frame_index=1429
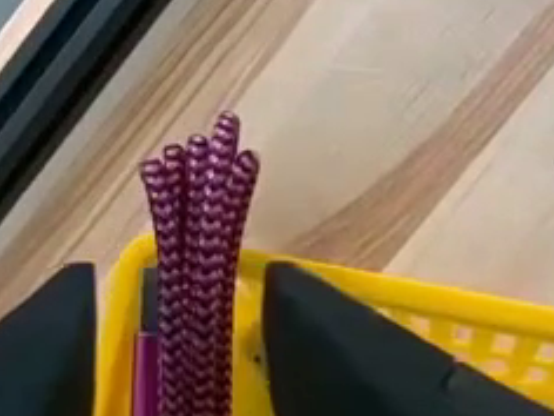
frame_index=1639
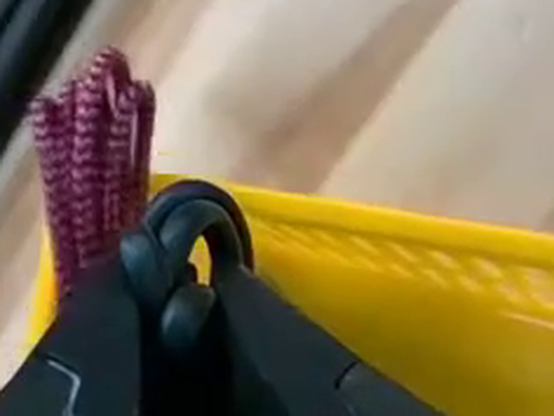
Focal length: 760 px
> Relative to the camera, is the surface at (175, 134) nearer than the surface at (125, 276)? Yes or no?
No
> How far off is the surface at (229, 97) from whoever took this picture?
210 mm
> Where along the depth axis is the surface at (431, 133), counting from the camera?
187 mm
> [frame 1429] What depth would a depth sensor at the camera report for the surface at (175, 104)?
218 mm
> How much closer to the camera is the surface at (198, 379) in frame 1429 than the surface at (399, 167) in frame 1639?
75 mm
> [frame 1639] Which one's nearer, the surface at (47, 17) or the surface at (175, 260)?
The surface at (175, 260)
